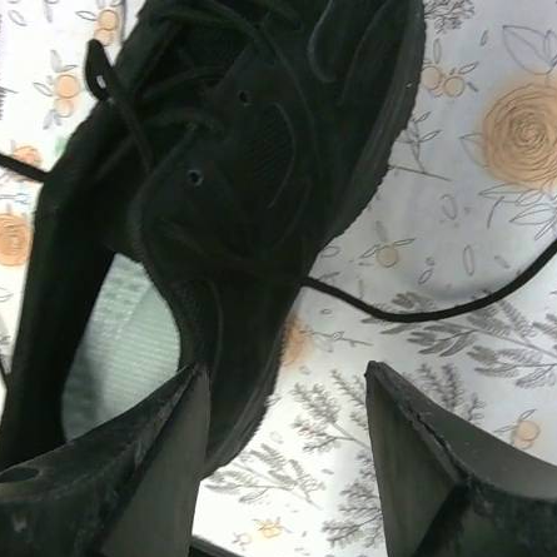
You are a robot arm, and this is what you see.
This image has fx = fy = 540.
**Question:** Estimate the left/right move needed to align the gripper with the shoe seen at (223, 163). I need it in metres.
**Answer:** That's 0.02m left.

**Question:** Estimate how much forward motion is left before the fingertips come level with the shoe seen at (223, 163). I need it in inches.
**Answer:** About 2in along the axis.

